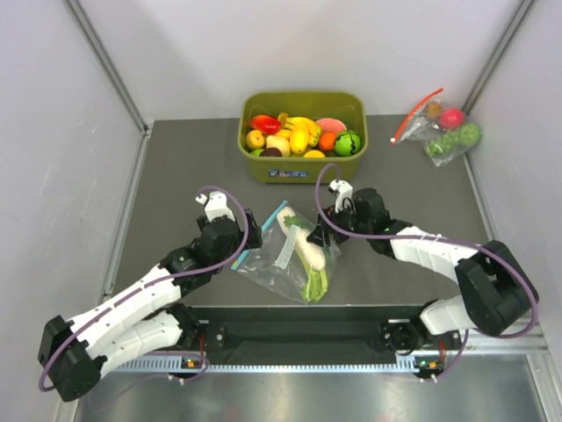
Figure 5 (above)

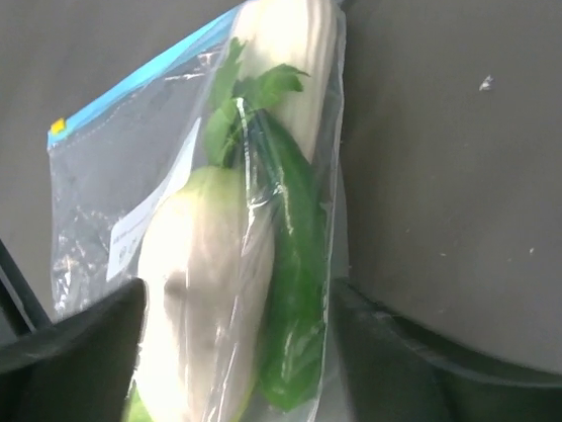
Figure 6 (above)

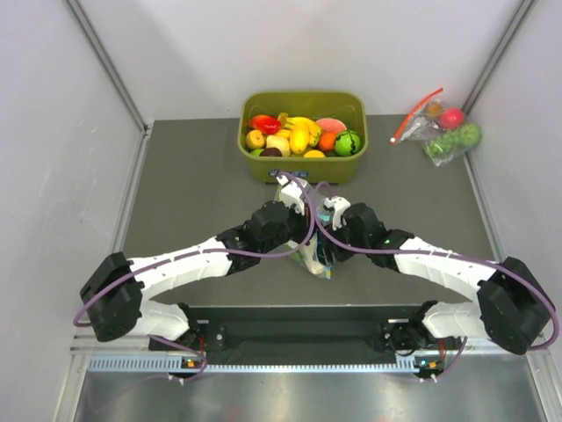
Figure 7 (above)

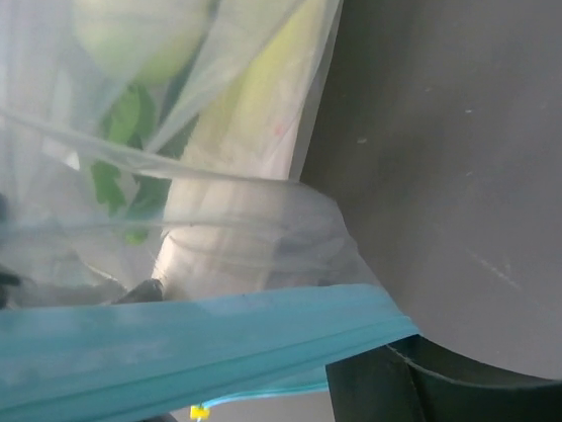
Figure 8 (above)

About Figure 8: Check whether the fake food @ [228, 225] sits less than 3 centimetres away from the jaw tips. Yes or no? no
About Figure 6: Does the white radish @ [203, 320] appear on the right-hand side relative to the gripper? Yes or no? no
